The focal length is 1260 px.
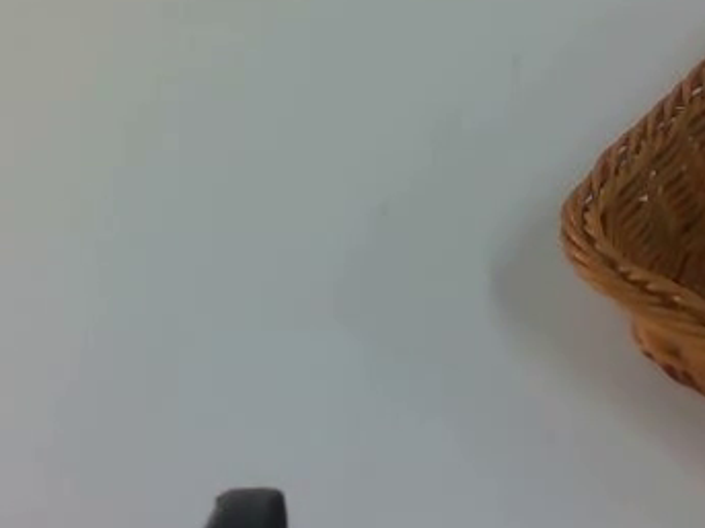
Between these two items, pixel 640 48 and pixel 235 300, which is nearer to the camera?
pixel 235 300

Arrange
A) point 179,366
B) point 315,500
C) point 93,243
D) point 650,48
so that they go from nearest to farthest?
point 315,500, point 179,366, point 93,243, point 650,48

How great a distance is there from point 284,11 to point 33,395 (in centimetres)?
23.1

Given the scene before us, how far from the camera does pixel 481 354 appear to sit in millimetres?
472

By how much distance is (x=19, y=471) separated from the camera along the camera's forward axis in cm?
44.8

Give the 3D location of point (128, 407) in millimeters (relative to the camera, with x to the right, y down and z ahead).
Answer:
(-82, 53, 463)

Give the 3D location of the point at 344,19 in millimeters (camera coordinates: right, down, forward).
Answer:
(-4, -116, 594)

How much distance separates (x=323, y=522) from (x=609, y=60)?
0.846 feet

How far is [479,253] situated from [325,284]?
6.3cm

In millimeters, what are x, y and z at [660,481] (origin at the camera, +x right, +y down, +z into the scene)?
(105, 74, 437)

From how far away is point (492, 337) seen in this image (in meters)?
0.476

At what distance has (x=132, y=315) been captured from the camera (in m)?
0.489

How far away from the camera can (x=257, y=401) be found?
46.2cm

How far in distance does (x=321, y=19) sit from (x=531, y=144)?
0.125 metres

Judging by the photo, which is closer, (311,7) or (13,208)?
(13,208)

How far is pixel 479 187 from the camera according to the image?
0.523 meters

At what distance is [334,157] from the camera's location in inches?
21.17

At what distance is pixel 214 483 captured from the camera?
0.442m

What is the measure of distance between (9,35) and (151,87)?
82 millimetres

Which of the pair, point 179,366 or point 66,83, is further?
point 66,83

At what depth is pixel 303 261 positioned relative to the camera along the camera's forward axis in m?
0.503

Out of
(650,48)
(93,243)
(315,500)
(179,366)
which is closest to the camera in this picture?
(315,500)

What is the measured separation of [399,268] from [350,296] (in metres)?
0.024
